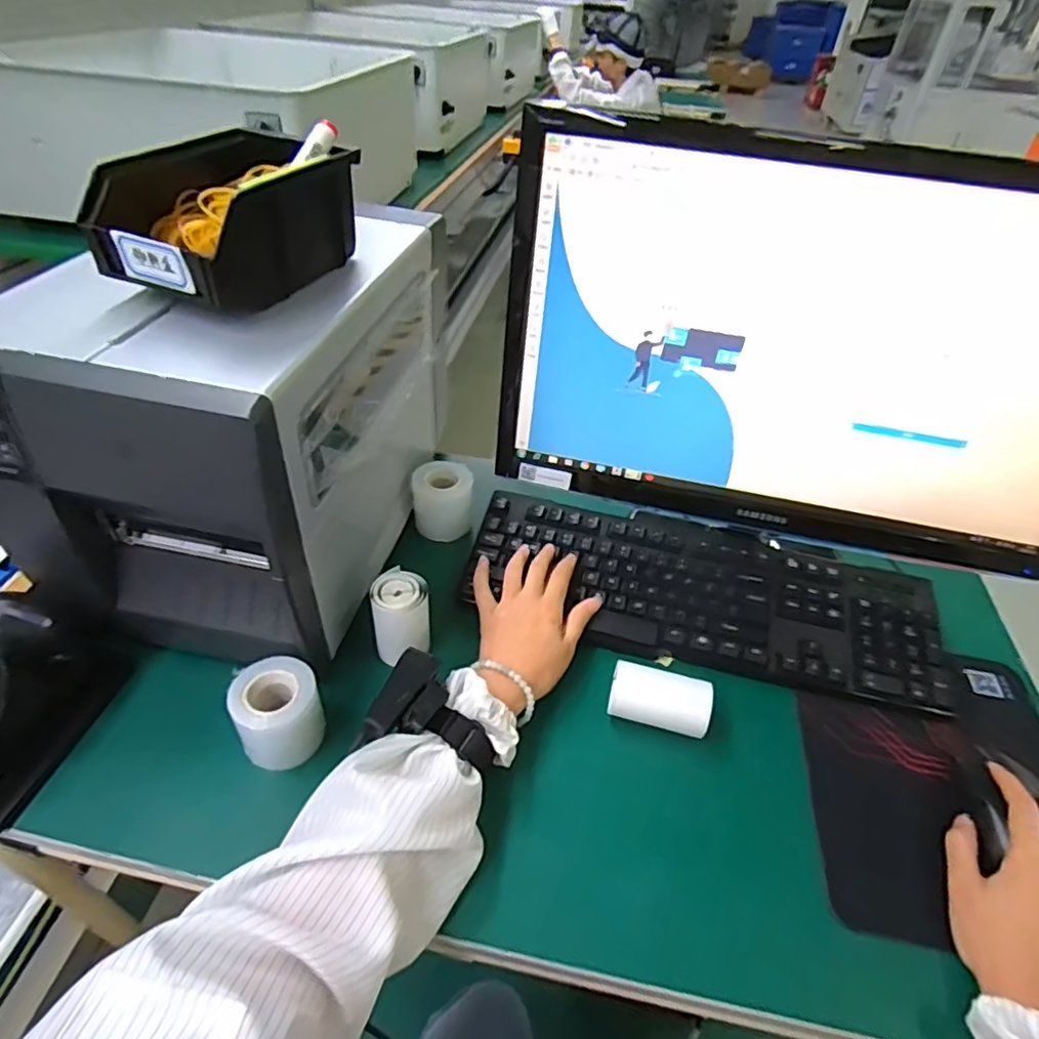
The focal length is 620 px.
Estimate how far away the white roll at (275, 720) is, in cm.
48.2
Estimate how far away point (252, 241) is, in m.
0.41
